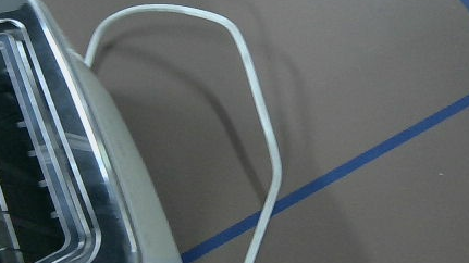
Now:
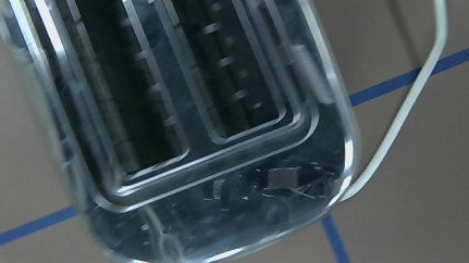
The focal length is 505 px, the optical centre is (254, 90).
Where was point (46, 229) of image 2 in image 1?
out of view
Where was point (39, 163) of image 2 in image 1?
out of view
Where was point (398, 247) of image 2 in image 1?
out of view
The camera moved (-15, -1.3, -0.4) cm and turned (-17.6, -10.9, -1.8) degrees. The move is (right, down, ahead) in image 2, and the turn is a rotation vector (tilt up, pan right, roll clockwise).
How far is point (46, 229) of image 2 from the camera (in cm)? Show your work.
Match in image 1: out of view, so can't triangulate
Depth by eye ≈ 45.7 cm
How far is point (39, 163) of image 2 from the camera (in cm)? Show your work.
Match in image 1: out of view, so can't triangulate
Depth by eye ≈ 46.1 cm
